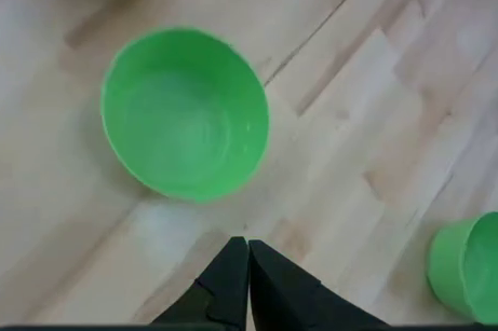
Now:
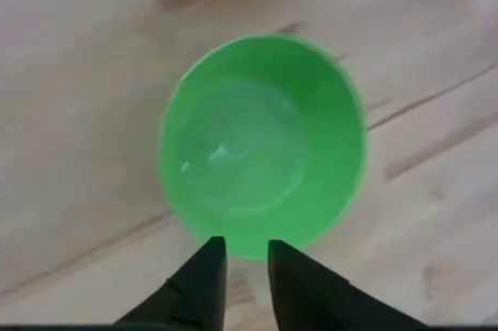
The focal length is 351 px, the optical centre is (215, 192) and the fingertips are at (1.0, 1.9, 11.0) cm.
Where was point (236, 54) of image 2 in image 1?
[141, 53]
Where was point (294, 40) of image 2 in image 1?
[183, 29]
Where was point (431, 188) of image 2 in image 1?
[335, 112]
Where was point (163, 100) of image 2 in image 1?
[100, 109]
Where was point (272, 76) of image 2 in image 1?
[176, 64]
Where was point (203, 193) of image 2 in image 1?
[162, 170]
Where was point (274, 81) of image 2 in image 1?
[180, 68]
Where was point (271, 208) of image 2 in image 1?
[219, 166]
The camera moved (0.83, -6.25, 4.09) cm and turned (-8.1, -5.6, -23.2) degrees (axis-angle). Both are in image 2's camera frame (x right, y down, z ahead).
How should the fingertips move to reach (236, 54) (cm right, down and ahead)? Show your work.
Same point in image 1: (141, 53)
Lens distortion: small
With the camera's turn undone = (141, 53) rotated by (8.1, 5.6, 23.2) degrees = (246, -18)
Disparity in y = -18 − 54 = -72 px
Pixels from centre = -18 − 192 = -210 px
Depth = (focal length × move down − pixels from centre × move ahead) ÷ disparity = (351 × (-6.25) − (-210) × 4.09) ÷ (-72) = (-2193.75 − (-858.9)) ÷ (-72) = -1334.85 ÷ (-72) = 18.5 cm
Right of the camera = (x − centre x) × depth ÷ focal length = (236 − 215) × 18.5 ÷ 351 = 1.1 cm
Down from the camera = (y − centre y) × depth ÷ focal length = (54 − 192) × 18.5 ÷ 351 = -7.3 cm
Offset = (right, down, depth) − fingertips = (1.1, -7.3, 18.5) − (1.0, 1.9, 11.0) = (0.1, -9.2, 7.5) cm
Between the fingers? no
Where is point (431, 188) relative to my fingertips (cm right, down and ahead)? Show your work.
Same point in image 1: (335, 112)
Lens distortion: small
With the camera's turn undone = (335, 112) rotated by (8.1, 5.6, 23.2) degrees = (413, 121)
Disparity in y = 121 − 188 = -67 px
Pixels from centre = 121 − 192 = -71 px
Depth = (focal length × move down − pixels from centre × move ahead) ÷ disparity = (351 × (-6.25) − (-71) × 4.09) ÷ (-67) = (-2193.75 − (-290.39)) ÷ (-67) = -1903.36 ÷ (-67) = 28.4 cm
Right of the camera ≈ 17.7 cm
Down from the camera ≈ -0.3 cm
Offset = (right, down, depth) − fingertips = (17.7, -0.3, 28.4) − (1.0, 1.9, 11.0) = (16.7, -2.2, 17.4) cm
Between the fingers? no
